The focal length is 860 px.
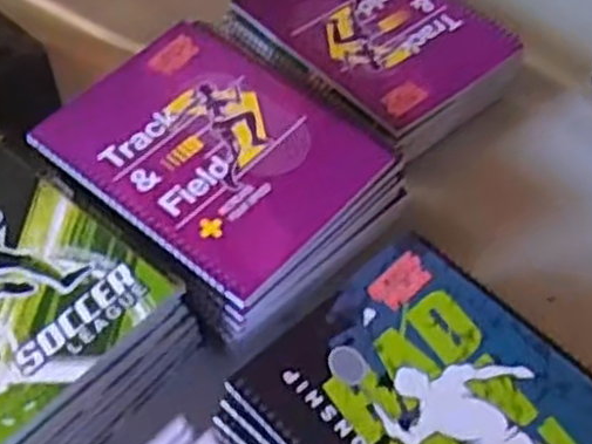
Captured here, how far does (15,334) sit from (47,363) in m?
0.03

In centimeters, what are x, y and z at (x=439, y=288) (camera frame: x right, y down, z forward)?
(8.4, 3.9, 50.8)

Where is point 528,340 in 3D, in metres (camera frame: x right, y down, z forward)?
(0.130, 0.066, 0.488)

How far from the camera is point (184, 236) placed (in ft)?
1.74

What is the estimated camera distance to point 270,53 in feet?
2.27

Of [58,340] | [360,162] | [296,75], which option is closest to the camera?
[58,340]

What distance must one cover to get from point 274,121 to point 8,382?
0.783ft

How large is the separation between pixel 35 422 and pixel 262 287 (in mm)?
147

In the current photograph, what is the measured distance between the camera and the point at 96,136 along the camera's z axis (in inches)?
22.55

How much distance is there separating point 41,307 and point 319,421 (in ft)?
0.57

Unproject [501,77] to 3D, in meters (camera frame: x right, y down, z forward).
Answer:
(0.165, -0.116, 0.697)

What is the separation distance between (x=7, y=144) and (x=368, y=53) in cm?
28.5

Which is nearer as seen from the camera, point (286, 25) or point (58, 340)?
point (58, 340)

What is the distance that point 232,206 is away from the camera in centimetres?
54.2

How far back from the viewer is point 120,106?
23.15 inches

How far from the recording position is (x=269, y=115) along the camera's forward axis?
1.921 feet

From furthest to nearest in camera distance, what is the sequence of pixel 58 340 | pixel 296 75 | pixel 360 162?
pixel 296 75 → pixel 360 162 → pixel 58 340

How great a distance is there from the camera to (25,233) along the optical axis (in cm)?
52.6

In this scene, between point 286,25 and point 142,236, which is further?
point 286,25

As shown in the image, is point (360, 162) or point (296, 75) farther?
point (296, 75)

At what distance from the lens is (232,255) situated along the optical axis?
52.3 cm

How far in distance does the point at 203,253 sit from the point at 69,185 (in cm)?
10.1

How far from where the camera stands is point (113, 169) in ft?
1.83
